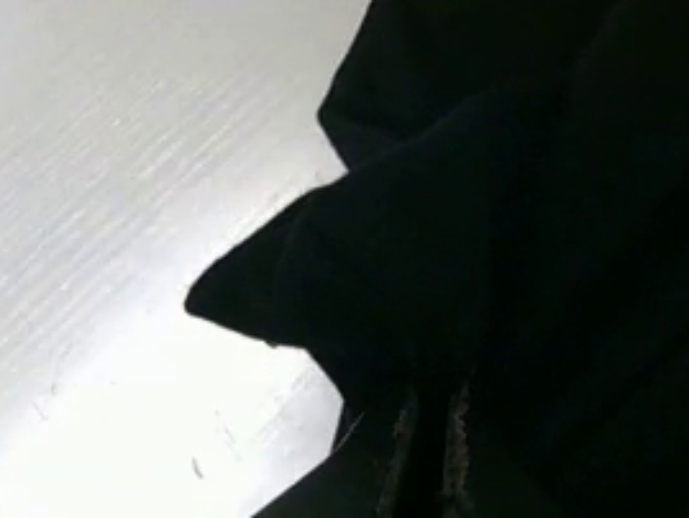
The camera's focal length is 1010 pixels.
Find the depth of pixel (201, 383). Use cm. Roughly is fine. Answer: 34 centimeters
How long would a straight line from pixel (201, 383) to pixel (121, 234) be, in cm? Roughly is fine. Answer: 6 centimeters
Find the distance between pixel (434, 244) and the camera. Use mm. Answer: 133 millimeters
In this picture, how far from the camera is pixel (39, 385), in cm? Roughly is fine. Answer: 35 centimeters
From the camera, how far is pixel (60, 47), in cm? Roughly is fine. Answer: 34 centimeters
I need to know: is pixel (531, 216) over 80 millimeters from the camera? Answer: yes
